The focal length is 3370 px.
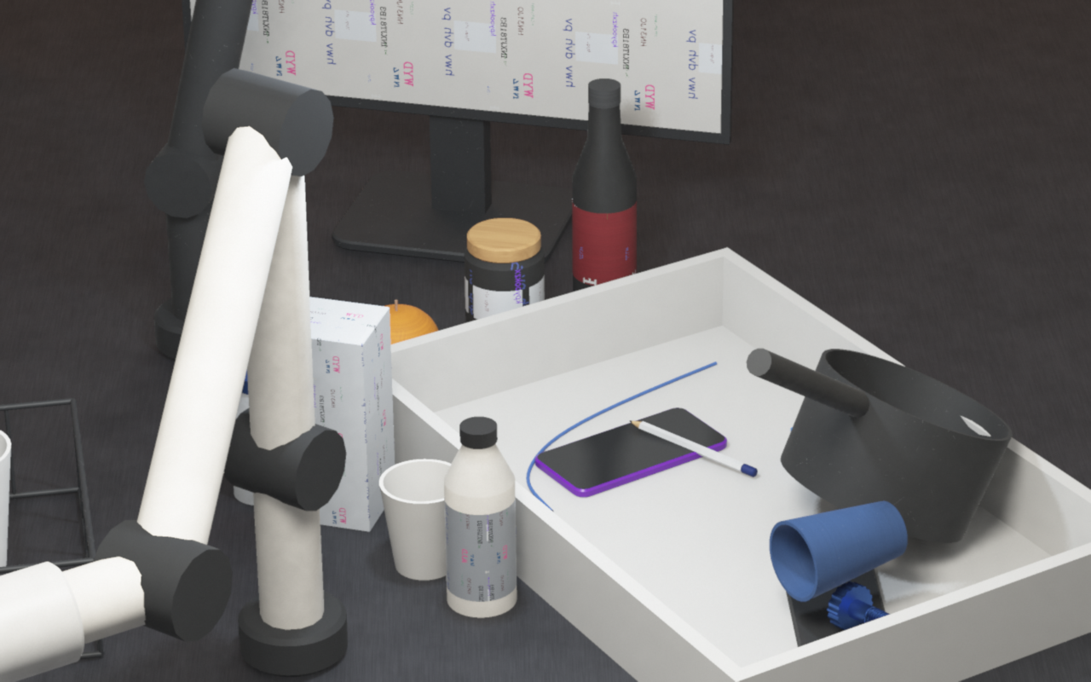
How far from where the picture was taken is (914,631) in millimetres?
2574

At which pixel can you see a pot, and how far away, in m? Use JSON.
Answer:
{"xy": [887, 441], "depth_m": 2.702}

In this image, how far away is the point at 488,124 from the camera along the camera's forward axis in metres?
3.32

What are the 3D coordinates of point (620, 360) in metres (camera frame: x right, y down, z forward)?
(0.068, 0.018, 3.088)

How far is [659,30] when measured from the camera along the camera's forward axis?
319.4 centimetres

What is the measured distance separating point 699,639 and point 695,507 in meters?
0.32

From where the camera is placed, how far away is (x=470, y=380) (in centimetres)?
301.1

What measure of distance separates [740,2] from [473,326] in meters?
0.97

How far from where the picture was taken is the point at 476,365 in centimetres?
300.8

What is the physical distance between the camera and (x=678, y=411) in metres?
2.98

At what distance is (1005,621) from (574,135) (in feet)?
3.47

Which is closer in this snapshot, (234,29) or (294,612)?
(294,612)

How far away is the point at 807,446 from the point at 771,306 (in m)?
0.34

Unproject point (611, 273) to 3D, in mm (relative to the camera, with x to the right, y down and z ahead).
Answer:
(61, -63, 3132)

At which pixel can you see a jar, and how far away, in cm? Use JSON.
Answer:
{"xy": [502, 268], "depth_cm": 303.8}

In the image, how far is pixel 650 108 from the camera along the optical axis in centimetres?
323.4

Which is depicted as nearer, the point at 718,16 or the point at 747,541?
the point at 747,541

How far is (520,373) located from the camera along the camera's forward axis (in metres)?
3.04
